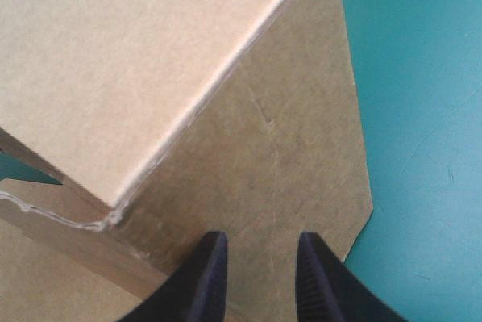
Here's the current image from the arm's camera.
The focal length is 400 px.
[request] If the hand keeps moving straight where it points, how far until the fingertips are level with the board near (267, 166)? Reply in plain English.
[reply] For the fingertips to be even with the board near (267, 166), the arm must advance 14 mm.
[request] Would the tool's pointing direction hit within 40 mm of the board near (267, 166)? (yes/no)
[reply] Yes
